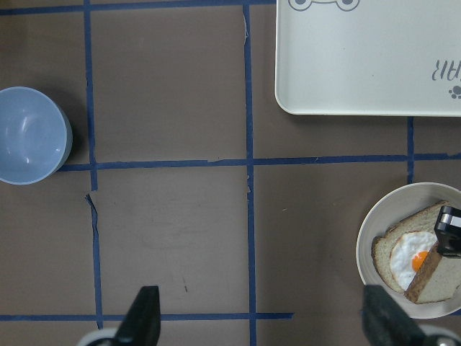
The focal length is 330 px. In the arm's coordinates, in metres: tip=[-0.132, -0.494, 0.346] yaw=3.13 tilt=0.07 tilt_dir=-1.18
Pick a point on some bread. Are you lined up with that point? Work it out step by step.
Bread: pixel (423, 220)
Going straight down, the gripper lands at: (247, 202)
Gap right in the image ≈ 0.255 m
Gap up in the image ≈ -0.025 m
Image right, in the arm's axes = (cos(yaw), sin(yaw)) = (cos(3.13), sin(3.13)) = (-1.000, 0.012)
Image up, in the arm's axes = (-sin(yaw), cos(yaw)) = (-0.012, -1.000)
Move = gap right × image right + gap up × image up = 0.255 × (-1.000, 0.012) + (-0.025) × (-0.012, -1.000) = (-0.255, 0.028) m
Goal = tip + move = (-0.132, -0.494) + (-0.255, 0.028) = (-0.387, -0.466) m
Length of the move = √((-0.255)² + 0.028²) = 0.257 m
Lined up (within 0.02 m)? 0.257 ≥ 0.02, so no
